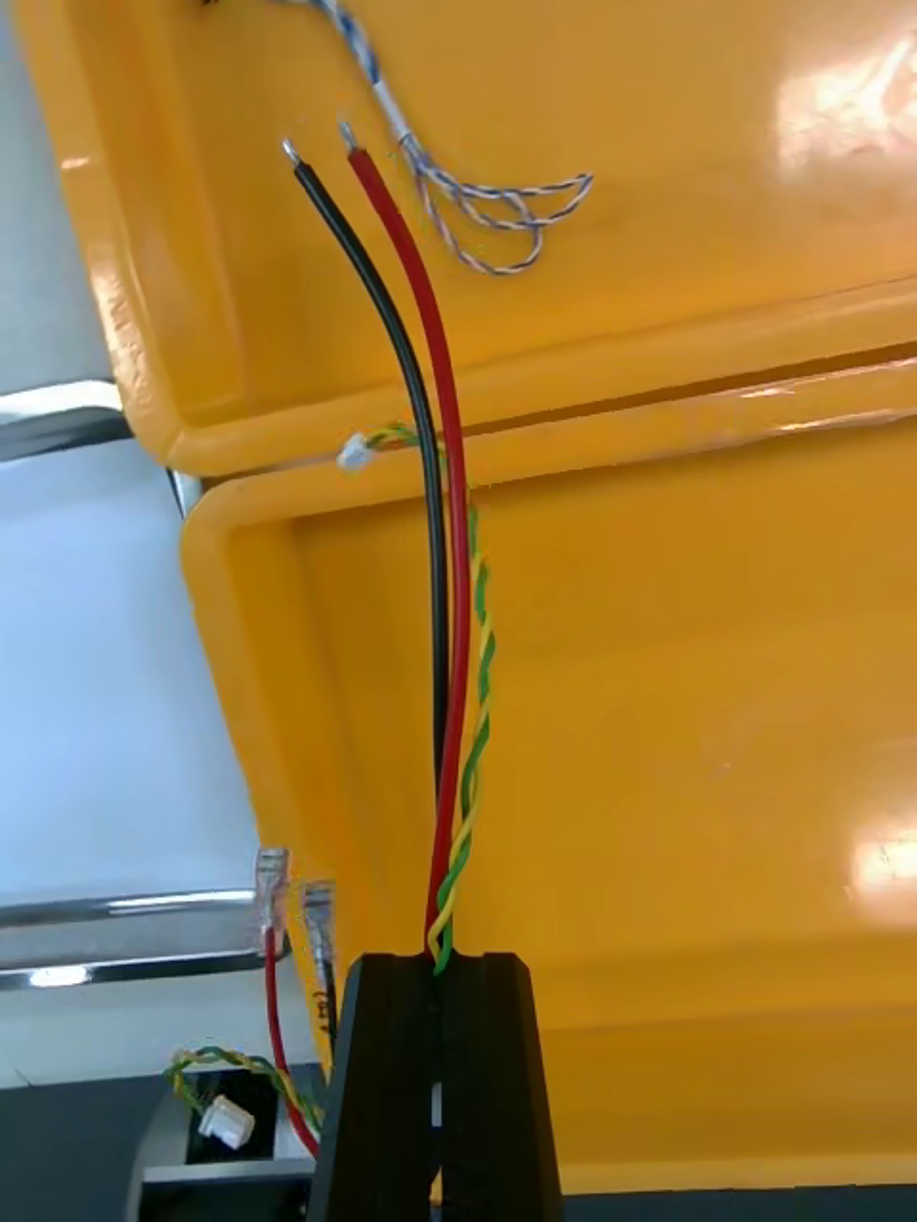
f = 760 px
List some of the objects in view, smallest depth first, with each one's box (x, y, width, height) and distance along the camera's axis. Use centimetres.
1. blue white twisted wire: [281, 0, 313, 277]; 25.8 cm
2. yellow plastic tray: [17, 0, 900, 474]; 25.8 cm
3. yellow plastic tray: [183, 369, 734, 822]; 32.8 cm

